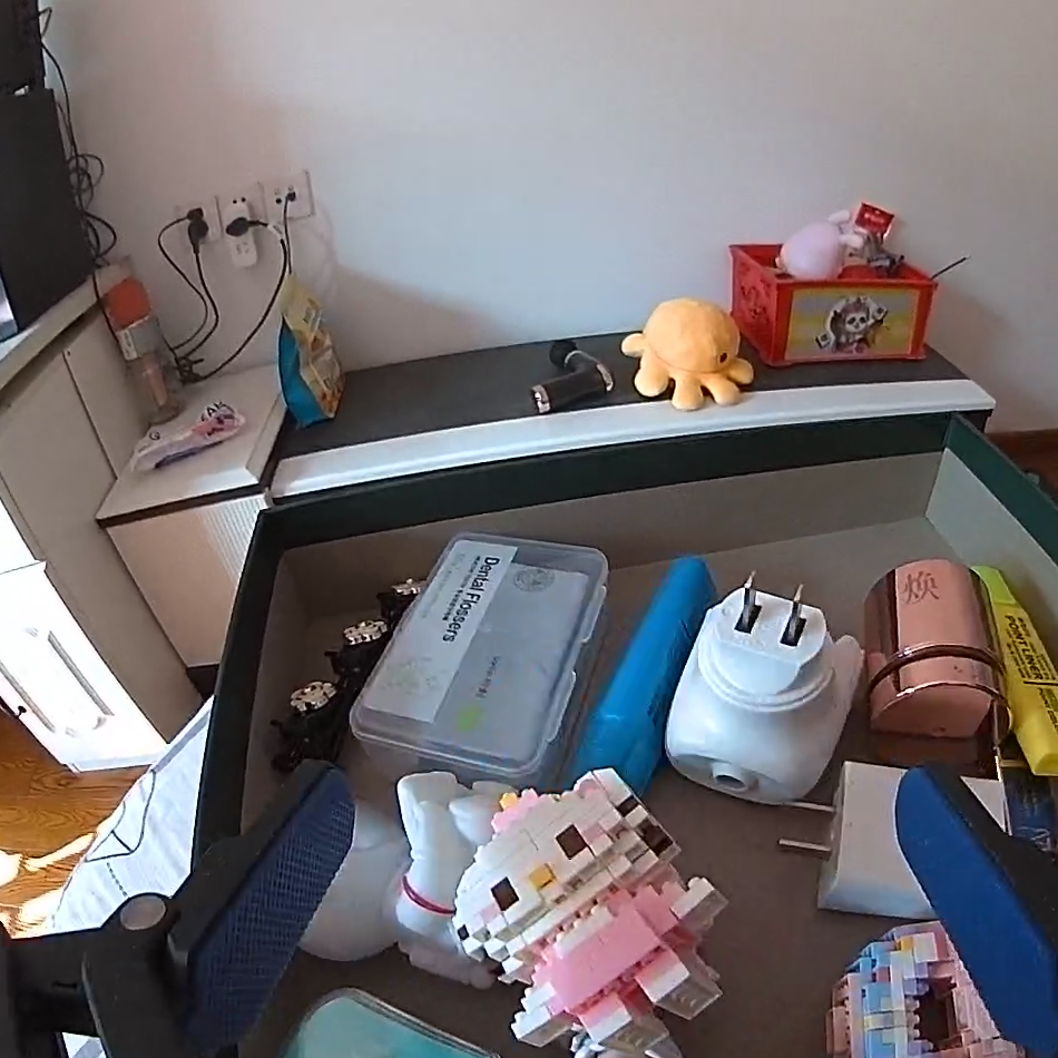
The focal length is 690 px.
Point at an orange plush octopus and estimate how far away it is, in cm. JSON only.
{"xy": [689, 351], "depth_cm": 97.4}
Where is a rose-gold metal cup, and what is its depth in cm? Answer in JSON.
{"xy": [929, 652], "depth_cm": 18.3}
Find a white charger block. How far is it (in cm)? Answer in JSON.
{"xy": [868, 841], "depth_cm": 16.0}
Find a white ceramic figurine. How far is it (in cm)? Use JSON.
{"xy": [411, 874], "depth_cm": 13.3}
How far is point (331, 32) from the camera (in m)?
0.761
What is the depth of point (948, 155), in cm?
108.9
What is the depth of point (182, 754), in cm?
20.7
